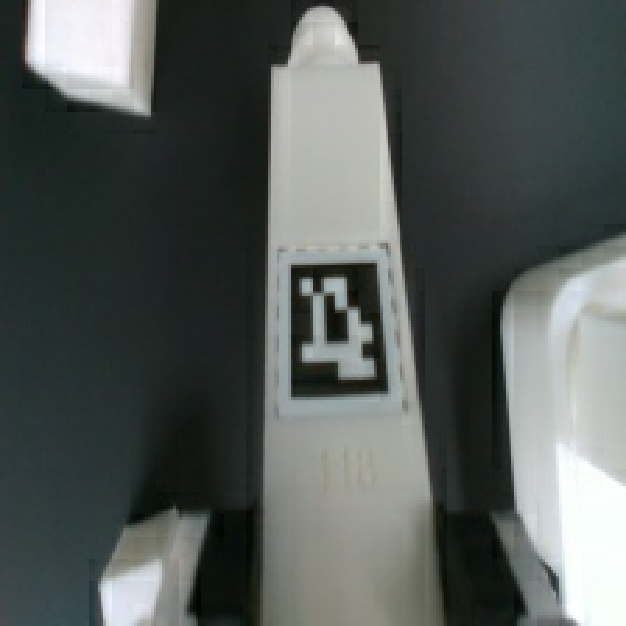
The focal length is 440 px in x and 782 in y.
Looking at the surface at x=336, y=266 and the surface at x=12, y=26, the one further back is the surface at x=12, y=26.
The distance of the surface at x=247, y=300 from the surface at x=12, y=26 is about ten centimetres.
Relative to the camera, the surface at x=247, y=300 sits at a depth of eighteen centimetres.
The camera is separated from the surface at x=197, y=345 by eighteen centimetres.
Seen from the camera, the surface at x=401, y=118 lies at a depth of eighteen centimetres.
The distance from the camera to the surface at x=32, y=370 is seventeen centimetres.
